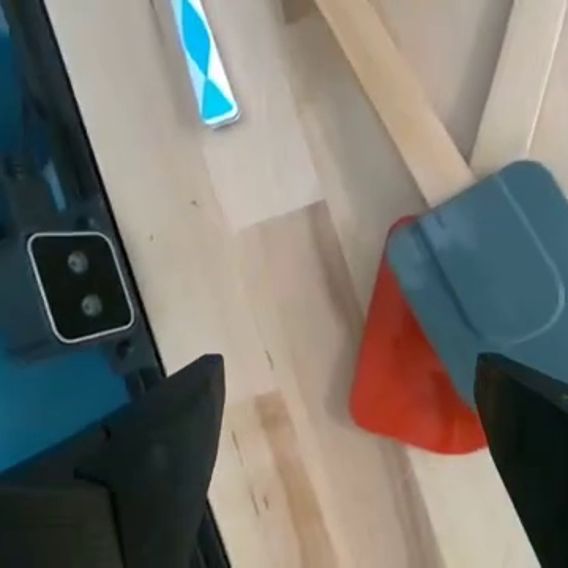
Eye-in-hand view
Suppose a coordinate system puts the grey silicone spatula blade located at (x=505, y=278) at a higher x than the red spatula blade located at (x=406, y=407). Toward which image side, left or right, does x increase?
Right
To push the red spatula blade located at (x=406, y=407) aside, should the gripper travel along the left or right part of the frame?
Right
